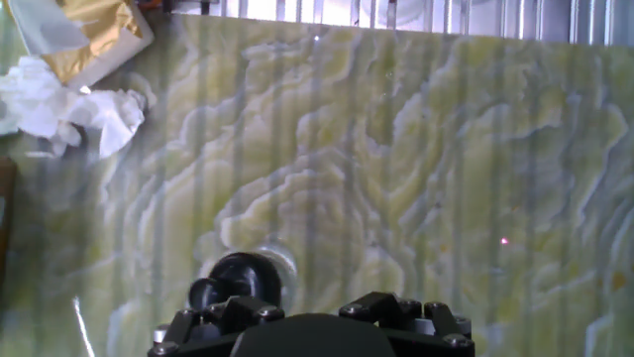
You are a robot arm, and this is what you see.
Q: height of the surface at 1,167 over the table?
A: approx. 2.5 centimeters
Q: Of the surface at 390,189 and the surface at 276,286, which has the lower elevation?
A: the surface at 390,189
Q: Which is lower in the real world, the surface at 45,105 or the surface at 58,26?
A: the surface at 45,105
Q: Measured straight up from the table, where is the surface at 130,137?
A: approx. 2.4 centimeters
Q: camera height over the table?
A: approx. 47.8 centimeters
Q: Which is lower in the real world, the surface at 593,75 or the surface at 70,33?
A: the surface at 593,75
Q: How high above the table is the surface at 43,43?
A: approx. 9.3 centimeters
